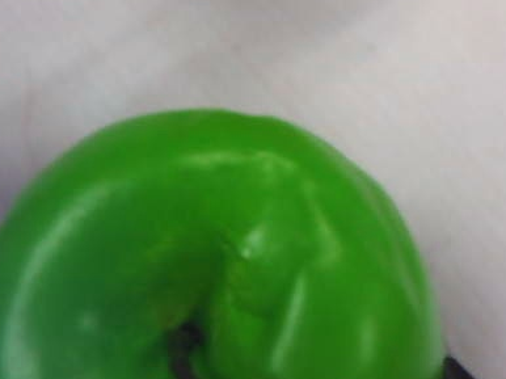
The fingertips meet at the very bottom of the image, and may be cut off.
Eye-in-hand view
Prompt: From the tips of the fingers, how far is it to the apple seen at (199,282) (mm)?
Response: 18 mm.

